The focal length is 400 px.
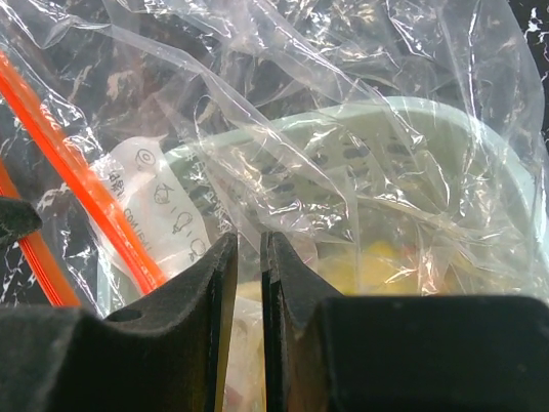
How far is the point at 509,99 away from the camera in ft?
1.116

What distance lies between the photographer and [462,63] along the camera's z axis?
359mm

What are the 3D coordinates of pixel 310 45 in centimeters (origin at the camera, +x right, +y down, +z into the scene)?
(3.6, -15.9, 39.6)

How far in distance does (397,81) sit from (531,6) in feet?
0.468

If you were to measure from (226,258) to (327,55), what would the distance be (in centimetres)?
32.0

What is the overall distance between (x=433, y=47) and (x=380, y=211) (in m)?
0.217

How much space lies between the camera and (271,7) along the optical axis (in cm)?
41.3

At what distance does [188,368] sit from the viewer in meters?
0.069

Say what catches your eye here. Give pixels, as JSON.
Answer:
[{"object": "basket", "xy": [434, 140]}]

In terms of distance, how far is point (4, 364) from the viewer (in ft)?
0.100

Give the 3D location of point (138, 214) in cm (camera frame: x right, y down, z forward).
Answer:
(-6.5, 0.4, 19.3)

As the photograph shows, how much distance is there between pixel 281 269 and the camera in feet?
0.342

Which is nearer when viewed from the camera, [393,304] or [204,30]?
[393,304]

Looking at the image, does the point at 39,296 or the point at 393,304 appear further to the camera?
the point at 39,296

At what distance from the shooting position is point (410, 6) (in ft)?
1.272

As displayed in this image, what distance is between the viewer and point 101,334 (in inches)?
1.55

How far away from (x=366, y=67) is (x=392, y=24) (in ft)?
0.181
